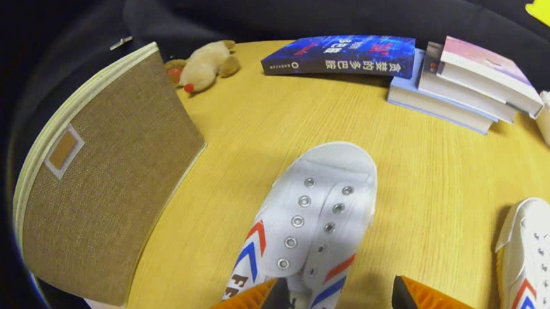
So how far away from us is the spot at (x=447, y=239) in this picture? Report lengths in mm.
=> 146 mm
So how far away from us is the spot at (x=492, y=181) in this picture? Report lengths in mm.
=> 172 mm
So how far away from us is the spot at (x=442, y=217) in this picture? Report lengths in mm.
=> 164 mm
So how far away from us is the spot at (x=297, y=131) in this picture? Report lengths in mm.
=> 296 mm
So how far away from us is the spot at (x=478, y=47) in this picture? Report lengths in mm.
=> 282 mm
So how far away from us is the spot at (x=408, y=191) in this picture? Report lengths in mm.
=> 194 mm
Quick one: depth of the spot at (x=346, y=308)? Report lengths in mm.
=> 132 mm
